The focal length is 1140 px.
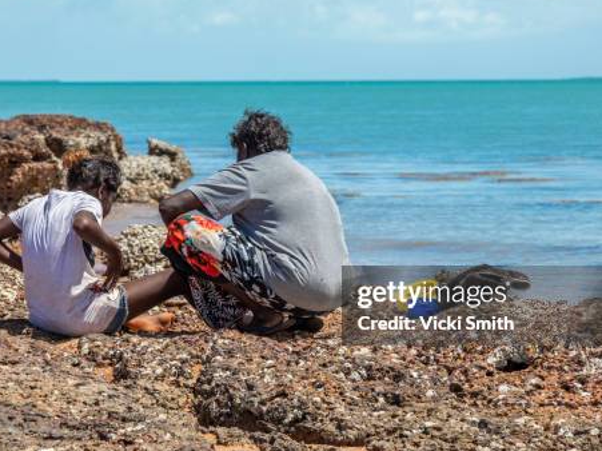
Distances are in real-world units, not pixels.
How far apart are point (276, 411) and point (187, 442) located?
53 centimetres

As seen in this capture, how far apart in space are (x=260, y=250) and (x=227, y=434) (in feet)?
5.59

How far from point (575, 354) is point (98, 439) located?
8.03 ft

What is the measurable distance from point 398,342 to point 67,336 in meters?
1.77

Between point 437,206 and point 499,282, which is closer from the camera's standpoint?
point 499,282

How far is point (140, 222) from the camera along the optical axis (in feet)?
52.2

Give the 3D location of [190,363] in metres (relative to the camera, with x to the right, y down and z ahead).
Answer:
(-0.52, 0.64, 5.29)

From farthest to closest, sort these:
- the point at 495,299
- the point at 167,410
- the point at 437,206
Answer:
the point at 437,206 > the point at 495,299 > the point at 167,410

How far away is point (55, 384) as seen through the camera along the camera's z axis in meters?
4.83

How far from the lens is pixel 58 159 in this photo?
14.7 m

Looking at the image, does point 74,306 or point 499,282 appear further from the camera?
point 499,282

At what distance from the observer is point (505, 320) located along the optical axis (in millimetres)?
6223

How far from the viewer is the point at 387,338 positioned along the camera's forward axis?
19.7 ft

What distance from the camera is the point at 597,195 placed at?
21.3m

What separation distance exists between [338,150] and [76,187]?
33.4 meters

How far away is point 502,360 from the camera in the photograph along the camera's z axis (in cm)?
541

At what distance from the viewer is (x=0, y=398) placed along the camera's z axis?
4.56 m

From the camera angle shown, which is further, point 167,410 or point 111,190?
point 111,190

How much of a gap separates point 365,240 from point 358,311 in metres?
8.42

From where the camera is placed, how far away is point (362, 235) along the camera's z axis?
1554 cm

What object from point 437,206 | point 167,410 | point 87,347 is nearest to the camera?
point 167,410

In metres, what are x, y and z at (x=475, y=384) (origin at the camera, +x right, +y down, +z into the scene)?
(0.78, 0.71, 5.08)

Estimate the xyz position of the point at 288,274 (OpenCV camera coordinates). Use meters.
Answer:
(-0.06, 0.26, 6.03)
